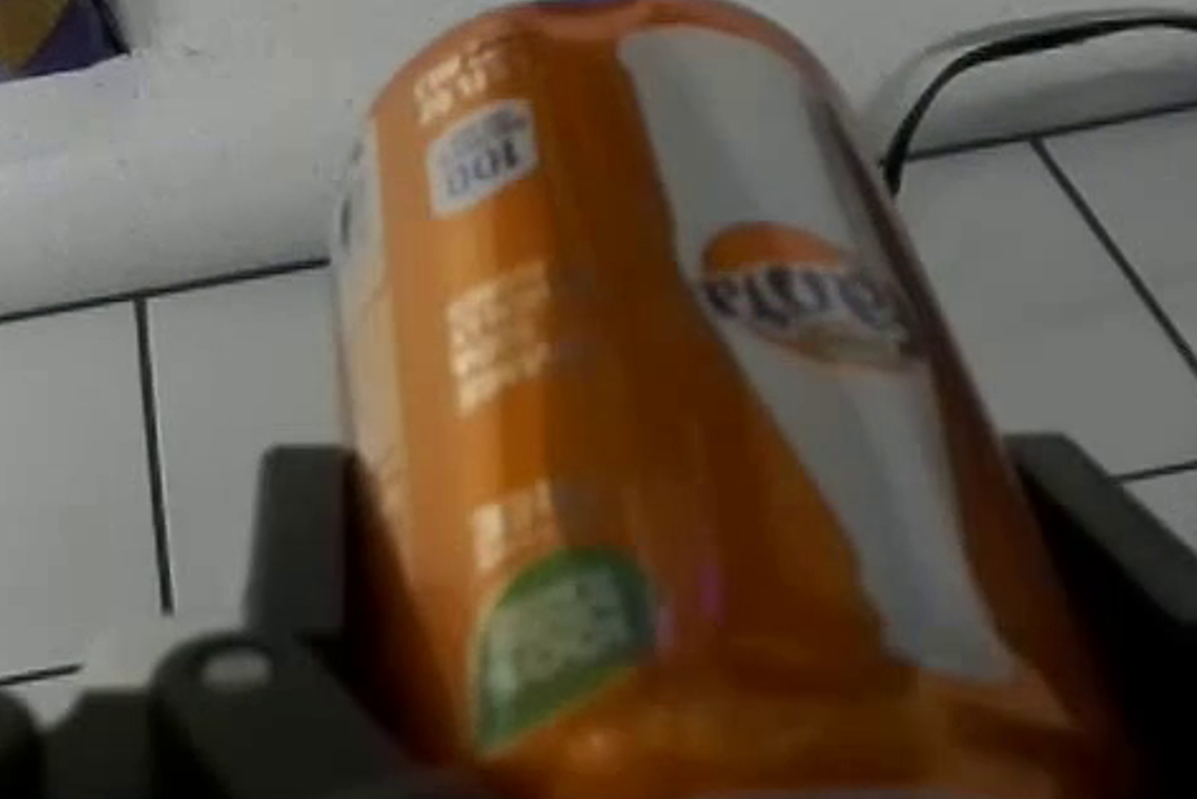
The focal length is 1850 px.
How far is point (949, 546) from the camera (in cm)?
13.0
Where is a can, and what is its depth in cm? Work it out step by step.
Pixel: (693, 414)
Edge pixels: (363, 491), (973, 389)
Size in the image = sqrt((973 - 363)^2 + (491 - 389)^2) = 618 px
Actual size: about 4.9 cm
Depth = focal length * actual size / size in the image = 1850 * 4.9 / 618 = 14.7 cm
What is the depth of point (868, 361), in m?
0.142
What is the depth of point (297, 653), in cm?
12.3
